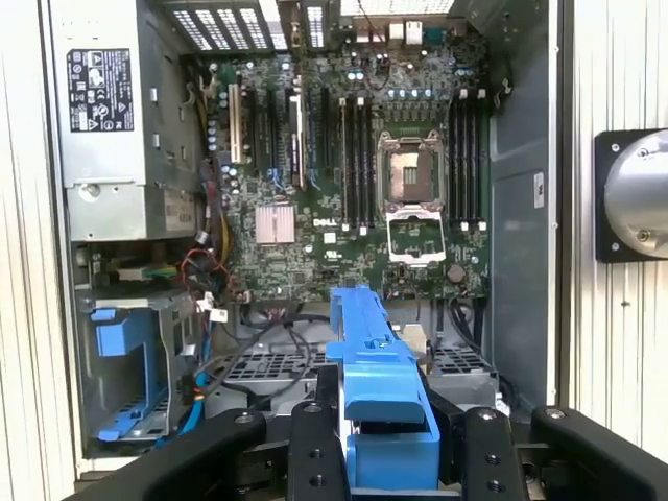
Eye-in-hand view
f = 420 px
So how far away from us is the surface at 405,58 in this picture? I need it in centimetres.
47.0cm from the camera.
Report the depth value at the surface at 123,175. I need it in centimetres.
Its depth is about 33.2cm.
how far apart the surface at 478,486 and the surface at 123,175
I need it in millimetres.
roughly 341mm
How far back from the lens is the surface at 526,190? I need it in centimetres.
About 38.9cm from the camera.
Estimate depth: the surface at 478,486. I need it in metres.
Estimated at 0.075m.
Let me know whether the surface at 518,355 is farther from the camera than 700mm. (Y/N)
N
